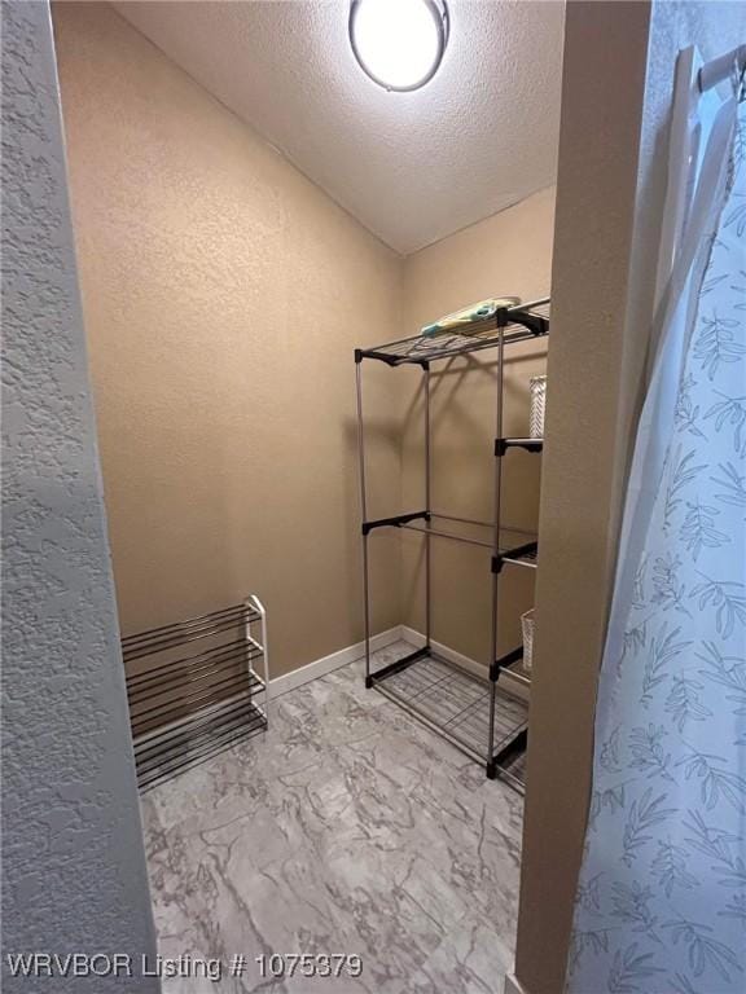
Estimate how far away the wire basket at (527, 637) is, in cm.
137.4
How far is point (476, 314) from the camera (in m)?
1.34
